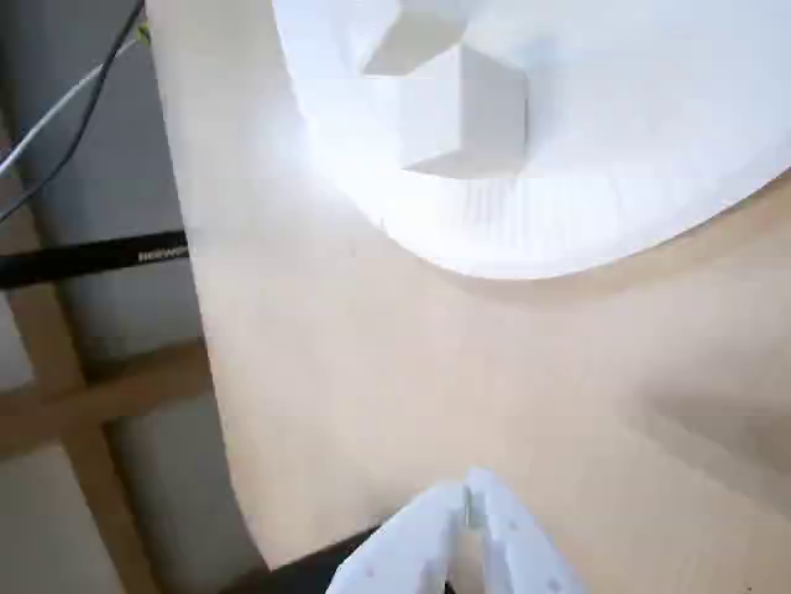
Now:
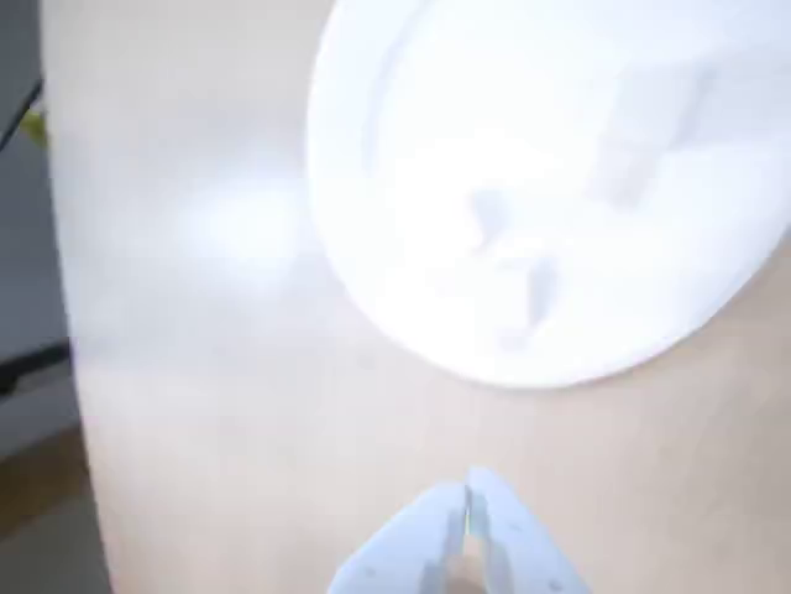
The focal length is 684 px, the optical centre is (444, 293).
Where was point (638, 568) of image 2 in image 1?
[644, 568]
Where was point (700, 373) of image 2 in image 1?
[730, 274]
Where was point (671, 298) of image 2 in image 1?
[674, 144]
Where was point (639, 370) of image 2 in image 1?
[647, 261]
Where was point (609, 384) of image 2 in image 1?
[609, 279]
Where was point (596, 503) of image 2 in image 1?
[594, 458]
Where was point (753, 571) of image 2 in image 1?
out of view
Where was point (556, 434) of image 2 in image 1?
[548, 348]
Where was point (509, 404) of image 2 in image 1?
[497, 298]
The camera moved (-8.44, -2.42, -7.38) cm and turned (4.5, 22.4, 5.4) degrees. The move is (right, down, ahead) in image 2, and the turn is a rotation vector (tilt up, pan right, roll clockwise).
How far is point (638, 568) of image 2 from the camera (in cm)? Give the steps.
Match in image 1: (644, 568)
Lens distortion: too large to triangulate
Estimated depth ≈ 25.1 cm
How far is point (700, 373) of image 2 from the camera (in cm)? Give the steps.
Match in image 1: (730, 274)
Lens distortion: too large to triangulate
Estimated depth ≈ 22.3 cm
